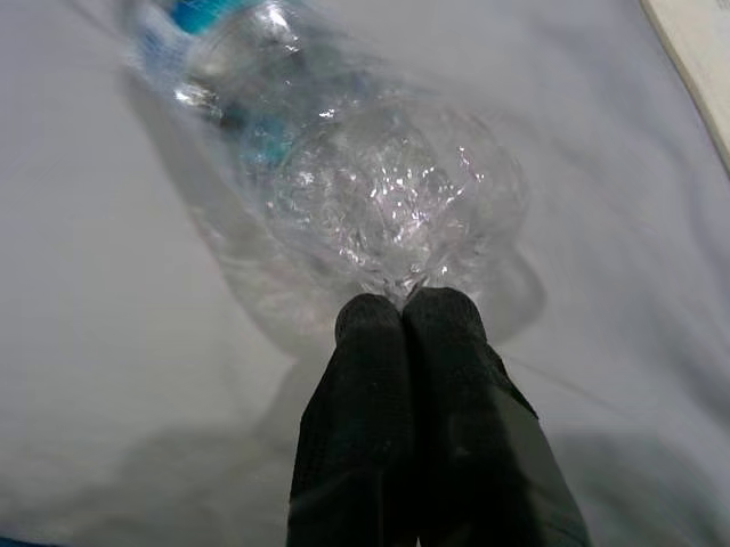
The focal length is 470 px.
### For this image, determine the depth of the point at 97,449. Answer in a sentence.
The point at 97,449 appears at a camera distance of 14.1 centimetres.

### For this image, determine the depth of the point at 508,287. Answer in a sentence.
The point at 508,287 appears at a camera distance of 13.8 centimetres.

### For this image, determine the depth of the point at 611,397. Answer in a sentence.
The point at 611,397 appears at a camera distance of 13.3 centimetres.

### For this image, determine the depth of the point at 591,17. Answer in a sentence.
The point at 591,17 appears at a camera distance of 16.5 centimetres.

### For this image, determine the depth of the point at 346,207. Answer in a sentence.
The point at 346,207 appears at a camera distance of 12.5 centimetres.

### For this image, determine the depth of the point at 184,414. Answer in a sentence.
The point at 184,414 appears at a camera distance of 14.1 centimetres.

